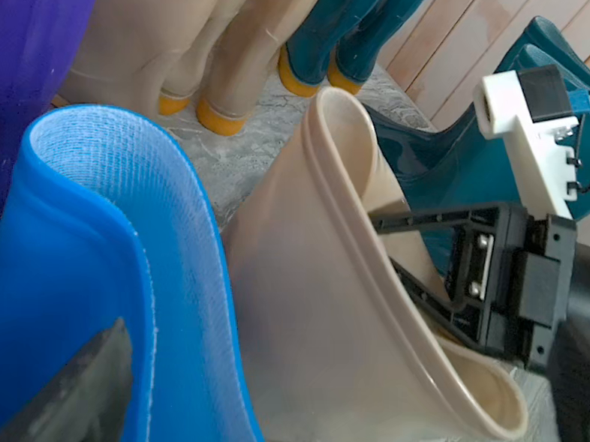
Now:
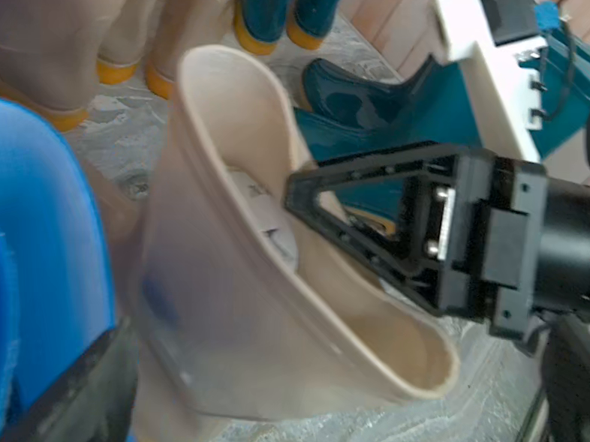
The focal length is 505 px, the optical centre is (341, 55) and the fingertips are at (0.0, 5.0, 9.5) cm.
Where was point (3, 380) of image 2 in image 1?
[148, 364]
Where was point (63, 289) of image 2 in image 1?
[183, 291]
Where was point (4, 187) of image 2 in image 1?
[134, 193]
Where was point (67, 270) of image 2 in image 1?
[186, 274]
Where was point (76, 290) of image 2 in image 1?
[195, 293]
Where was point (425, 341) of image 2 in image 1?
[497, 385]
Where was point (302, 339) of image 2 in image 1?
[398, 367]
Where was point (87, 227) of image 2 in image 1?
[207, 238]
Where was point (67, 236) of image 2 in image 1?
[188, 243]
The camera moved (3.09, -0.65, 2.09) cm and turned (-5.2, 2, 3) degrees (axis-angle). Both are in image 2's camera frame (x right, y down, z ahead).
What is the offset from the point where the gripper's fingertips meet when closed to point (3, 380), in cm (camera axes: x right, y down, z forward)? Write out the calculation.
Match in image 1: (148, 364)
Lens distortion: small
With the camera's turn undone = (148, 364) rotated by (5.2, -2, -3) degrees = (153, 317)
Shift in x = 153 - 3 = 150 px
Pixels from centre = 153 - 341 = -188 px
Depth = (focal length * move right - pixels from centre * move ahead) / shift = (505 * 3.09 - (-188) * 2.09) / 150 = (1560.45 - (-392.92)) / 150 = 1953.37 / 150 = 13.0 cm
Right of the camera: about -8.7 cm
Down from the camera: about 7.8 cm
From the fingertips = (right, down, depth) - fingertips = (-8.7, 7.8, 13.0) - (0.0, 5.0, 9.5) = (-8.7, 2.8, 3.5) cm
Is that point where the fingertips would close? no
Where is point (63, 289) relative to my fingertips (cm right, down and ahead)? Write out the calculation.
Match in image 1: (183, 291)
Lens distortion: small
With the camera's turn undone = (183, 291) rotated by (5.2, -2, -3) degrees = (181, 248)
Shift in x = 181 - 63 = 118 px
Pixels from centre = 181 - 341 = -160 px
Depth = (focal length * move right - pixels from centre * move ahead) / shift = (505 * 3.09 - (-160) * 2.09) / 118 = (1560.45 - (-334.4)) / 118 = 1894.85 / 118 = 16.1 cm
Right of the camera: about -8.9 cm
Down from the camera: about 6.9 cm
From the fingertips = (right, down, depth) - fingertips = (-8.9, 6.9, 16.1) - (0.0, 5.0, 9.5) = (-8.9, 1.9, 6.6) cm
Is that point where the fingertips would close? no
